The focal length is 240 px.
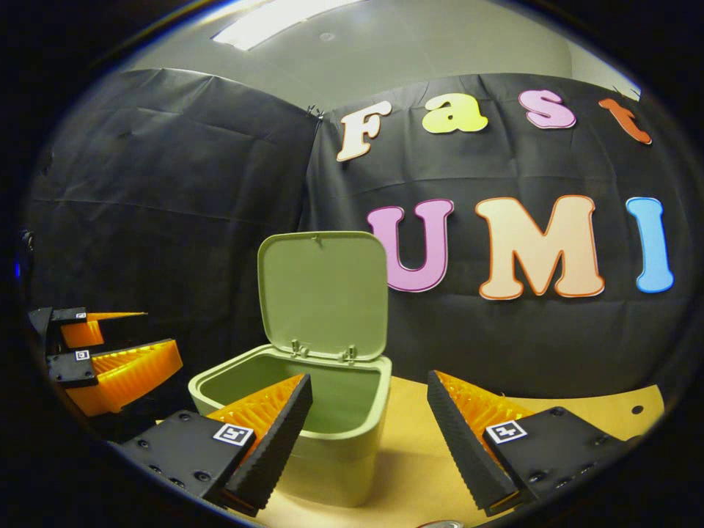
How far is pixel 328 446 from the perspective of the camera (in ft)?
0.462

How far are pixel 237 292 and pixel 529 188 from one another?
41.47 inches

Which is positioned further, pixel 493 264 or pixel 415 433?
pixel 493 264

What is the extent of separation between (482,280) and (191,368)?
3.662ft

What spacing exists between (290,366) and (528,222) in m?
0.665

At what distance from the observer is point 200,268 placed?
0.796m

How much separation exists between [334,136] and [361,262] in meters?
0.959

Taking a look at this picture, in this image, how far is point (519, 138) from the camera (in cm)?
51.7

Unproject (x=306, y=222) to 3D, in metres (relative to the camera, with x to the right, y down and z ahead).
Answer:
(-0.200, -0.213, 1.052)

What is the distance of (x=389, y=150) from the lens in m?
0.809

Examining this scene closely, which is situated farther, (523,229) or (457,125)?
(457,125)

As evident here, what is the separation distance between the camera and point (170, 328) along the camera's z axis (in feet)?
2.292

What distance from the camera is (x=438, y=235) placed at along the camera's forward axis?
26.34 inches

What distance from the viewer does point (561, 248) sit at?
44.0cm

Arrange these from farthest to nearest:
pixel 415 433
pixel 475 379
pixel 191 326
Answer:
1. pixel 191 326
2. pixel 475 379
3. pixel 415 433

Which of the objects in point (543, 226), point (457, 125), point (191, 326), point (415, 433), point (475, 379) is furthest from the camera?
point (191, 326)

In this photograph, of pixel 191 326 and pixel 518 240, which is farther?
pixel 191 326

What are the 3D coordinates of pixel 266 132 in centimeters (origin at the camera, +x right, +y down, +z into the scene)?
(-39.7, -69.6, 91.0)

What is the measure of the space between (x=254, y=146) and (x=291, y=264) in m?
0.861

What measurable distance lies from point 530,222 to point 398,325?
53.3 cm

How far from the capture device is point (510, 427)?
0.055 meters

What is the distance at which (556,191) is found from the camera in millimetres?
449

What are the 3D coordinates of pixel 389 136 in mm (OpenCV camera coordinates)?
(136, -570, 812)
